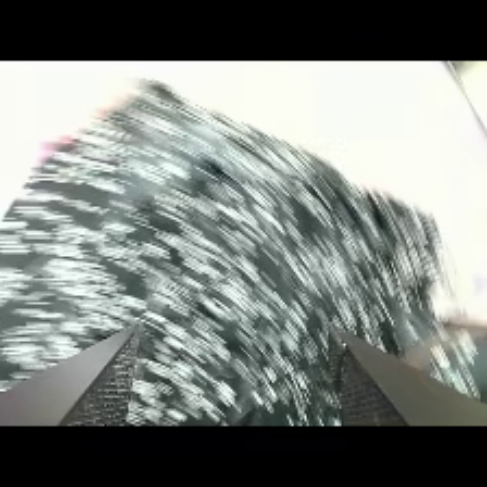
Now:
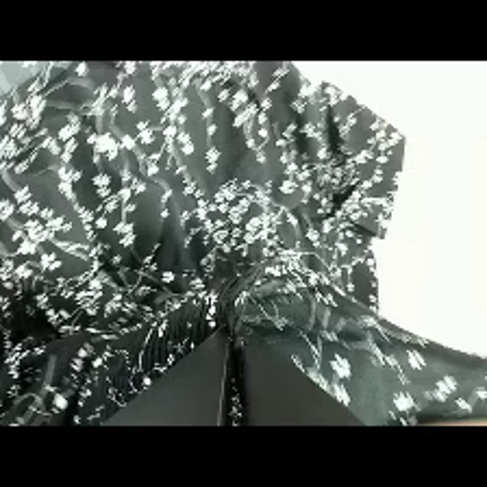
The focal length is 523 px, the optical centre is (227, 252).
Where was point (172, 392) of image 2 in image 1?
on the gripper
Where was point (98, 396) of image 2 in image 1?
on the gripper
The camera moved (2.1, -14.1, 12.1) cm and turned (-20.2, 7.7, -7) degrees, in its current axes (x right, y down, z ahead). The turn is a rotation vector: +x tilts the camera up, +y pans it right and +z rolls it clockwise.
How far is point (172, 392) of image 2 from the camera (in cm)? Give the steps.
Match in image 1: it moves with the camera, so can't triangulate
Depth ~ 11.4 cm
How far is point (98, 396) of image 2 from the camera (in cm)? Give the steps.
Match in image 1: it moves with the camera, so can't triangulate
Depth ~ 11.0 cm
